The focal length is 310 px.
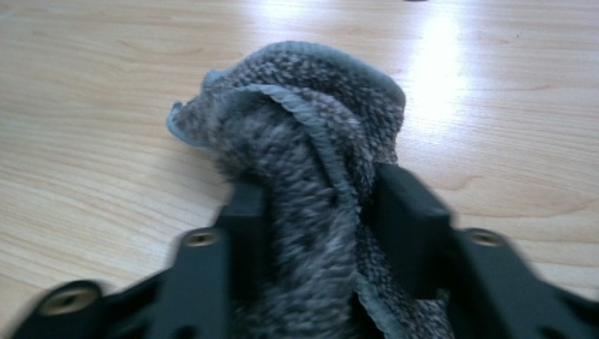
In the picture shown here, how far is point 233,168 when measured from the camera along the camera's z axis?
4.20 inches

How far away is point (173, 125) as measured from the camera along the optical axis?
182 millimetres

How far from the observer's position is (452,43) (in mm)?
258

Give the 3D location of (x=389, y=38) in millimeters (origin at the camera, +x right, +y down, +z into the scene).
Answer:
(80, -115, 269)

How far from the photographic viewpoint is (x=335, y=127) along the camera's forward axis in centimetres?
8.6

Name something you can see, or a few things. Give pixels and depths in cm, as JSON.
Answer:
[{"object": "cloth", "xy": [304, 175], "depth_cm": 8.6}]

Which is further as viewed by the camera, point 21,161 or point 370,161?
point 21,161

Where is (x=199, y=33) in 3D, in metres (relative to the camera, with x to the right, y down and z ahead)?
(-0.099, -0.136, 0.305)

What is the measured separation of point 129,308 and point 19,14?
19.28 inches

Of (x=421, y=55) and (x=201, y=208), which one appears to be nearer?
(x=201, y=208)

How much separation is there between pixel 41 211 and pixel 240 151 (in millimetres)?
149

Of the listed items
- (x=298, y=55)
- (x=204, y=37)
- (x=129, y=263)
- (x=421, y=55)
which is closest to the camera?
(x=298, y=55)

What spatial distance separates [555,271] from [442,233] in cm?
9.8

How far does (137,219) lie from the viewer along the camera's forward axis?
16.1 centimetres

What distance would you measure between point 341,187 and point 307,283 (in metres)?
0.027

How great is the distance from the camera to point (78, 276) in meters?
0.142

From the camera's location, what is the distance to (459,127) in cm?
19.0

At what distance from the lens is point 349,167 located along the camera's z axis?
8.9cm
